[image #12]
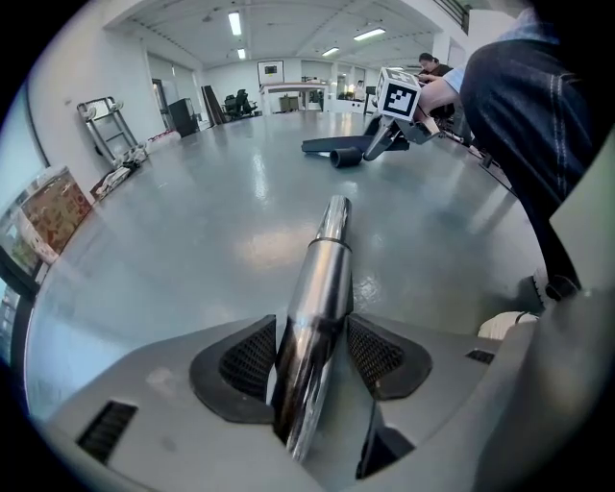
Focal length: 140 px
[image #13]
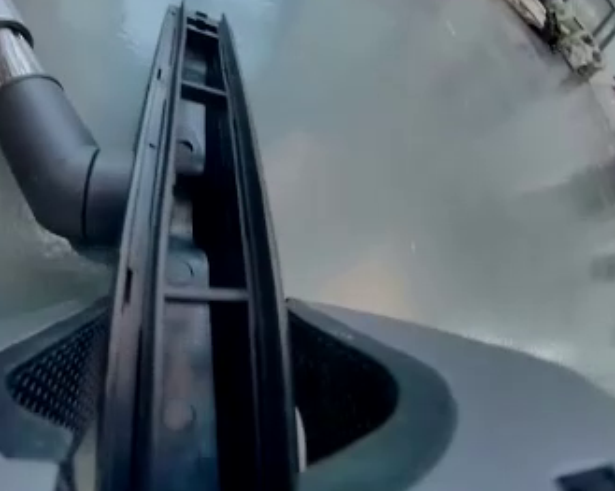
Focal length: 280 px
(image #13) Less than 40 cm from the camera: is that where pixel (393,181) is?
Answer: yes
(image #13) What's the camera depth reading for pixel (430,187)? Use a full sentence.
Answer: Relative to the camera, pixel (430,187) sits at a depth of 22.6 cm.
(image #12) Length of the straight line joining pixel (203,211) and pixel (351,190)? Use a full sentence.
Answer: The direct distance between pixel (203,211) and pixel (351,190) works out to 25.3 cm.
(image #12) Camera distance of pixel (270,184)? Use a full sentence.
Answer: Seen from the camera, pixel (270,184) lies at a depth of 25.3 cm.
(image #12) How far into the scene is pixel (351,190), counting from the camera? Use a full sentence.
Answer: The estimated depth of pixel (351,190) from the camera is 23.7 cm.
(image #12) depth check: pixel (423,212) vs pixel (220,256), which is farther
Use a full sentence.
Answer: Of the two, pixel (423,212) and pixel (220,256), the farther is pixel (423,212).
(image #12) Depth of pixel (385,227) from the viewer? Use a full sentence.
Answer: The depth at pixel (385,227) is 18.5 cm.
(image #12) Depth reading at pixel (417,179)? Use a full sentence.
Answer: The depth at pixel (417,179) is 27.8 cm.
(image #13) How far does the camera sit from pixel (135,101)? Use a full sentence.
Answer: Pixel (135,101) lies at roughly 12.5 cm from the camera.
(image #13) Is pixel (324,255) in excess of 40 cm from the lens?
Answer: no
